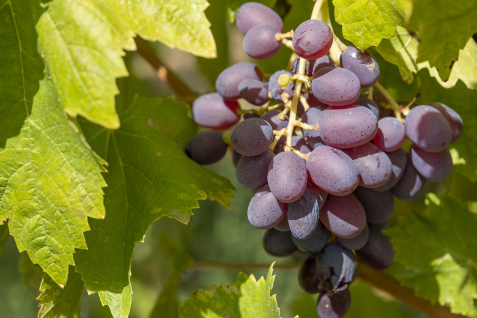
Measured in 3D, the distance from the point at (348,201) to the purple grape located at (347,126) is 4.0 cm.
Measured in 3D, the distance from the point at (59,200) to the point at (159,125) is 8.0 cm.
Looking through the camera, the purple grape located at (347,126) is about 28.7 cm away.
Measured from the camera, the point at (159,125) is 35.6 cm away.
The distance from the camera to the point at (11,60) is 29.6 cm.
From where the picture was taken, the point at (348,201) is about 30.8 cm away.
